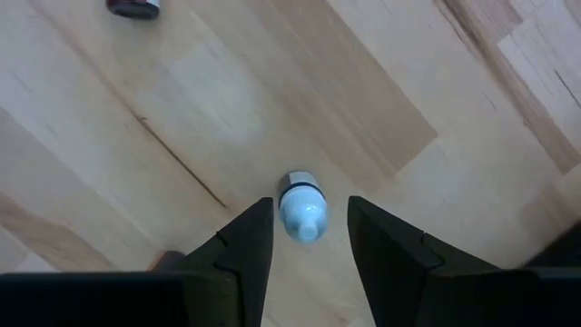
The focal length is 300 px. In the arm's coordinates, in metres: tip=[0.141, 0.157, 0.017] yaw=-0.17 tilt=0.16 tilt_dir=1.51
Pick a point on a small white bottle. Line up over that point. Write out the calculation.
Small white bottle: pixel (300, 211)
Spot straight below the gripper: (317, 212)
Gap right in the image ≈ -0.007 m
Gap up in the image ≈ 0.003 m
Image right, in the arm's axes = (cos(yaw), sin(yaw)) = (cos(-0.17), sin(-0.17)) = (0.986, -0.169)
Image up, in the arm's axes = (-sin(yaw), cos(yaw)) = (0.169, 0.986)
Move = gap right × image right + gap up × image up = -0.007 × (0.986, -0.169) + 0.003 × (0.169, 0.986) = (-0.006, 0.004) m
Goal = tip + move = (0.141, 0.157) + (-0.006, 0.004) = (0.135, 0.161) m
Distance to move = √((-0.006)² + 0.004²) = 0.007 m
Lined up before the move (within 0.02 m)? 0.007 < 0.02, so yes
